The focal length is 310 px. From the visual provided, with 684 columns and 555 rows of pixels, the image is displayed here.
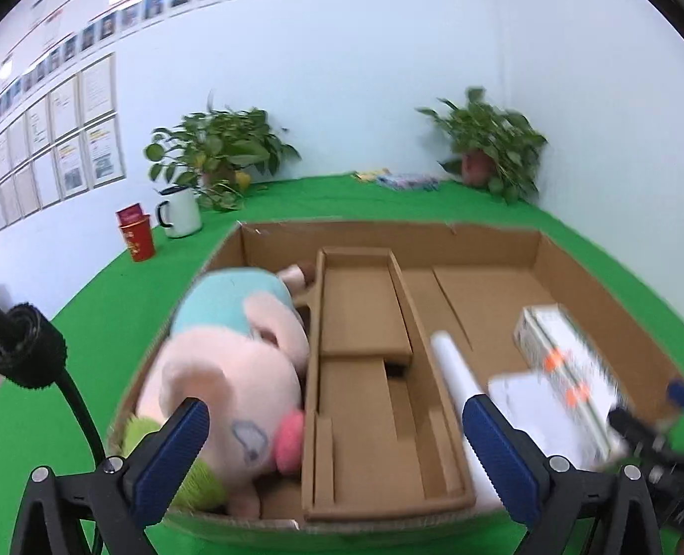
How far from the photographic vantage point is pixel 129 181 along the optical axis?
1.068 meters

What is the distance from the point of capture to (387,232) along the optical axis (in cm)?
38.3

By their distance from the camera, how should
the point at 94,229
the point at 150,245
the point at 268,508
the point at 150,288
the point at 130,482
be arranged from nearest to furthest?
1. the point at 130,482
2. the point at 268,508
3. the point at 150,288
4. the point at 150,245
5. the point at 94,229

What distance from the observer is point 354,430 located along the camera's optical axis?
159 millimetres

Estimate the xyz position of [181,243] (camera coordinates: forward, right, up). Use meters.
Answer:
(0.568, -0.330, 0.076)

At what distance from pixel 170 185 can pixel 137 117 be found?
36.1 cm

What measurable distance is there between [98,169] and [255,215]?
3.382ft

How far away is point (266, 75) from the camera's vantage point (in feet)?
3.022

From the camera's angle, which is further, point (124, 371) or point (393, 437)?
point (124, 371)

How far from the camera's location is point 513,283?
0.368m

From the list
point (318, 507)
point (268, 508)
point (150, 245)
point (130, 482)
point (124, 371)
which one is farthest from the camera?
point (150, 245)

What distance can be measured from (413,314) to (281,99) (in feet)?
3.450

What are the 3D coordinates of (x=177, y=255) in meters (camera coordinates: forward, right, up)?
(0.513, -0.305, 0.047)

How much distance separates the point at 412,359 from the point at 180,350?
0.500 feet

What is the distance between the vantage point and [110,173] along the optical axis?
1036 mm

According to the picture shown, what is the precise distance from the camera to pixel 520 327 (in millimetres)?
265

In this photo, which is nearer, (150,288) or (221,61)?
(150,288)

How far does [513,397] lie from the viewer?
18.2cm

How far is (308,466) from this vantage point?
0.364ft

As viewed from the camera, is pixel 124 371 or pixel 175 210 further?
pixel 175 210

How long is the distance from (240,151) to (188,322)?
76.1 cm

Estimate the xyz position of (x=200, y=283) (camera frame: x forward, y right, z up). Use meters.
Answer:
(0.196, -0.098, -0.003)

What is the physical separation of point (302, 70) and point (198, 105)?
0.412 metres
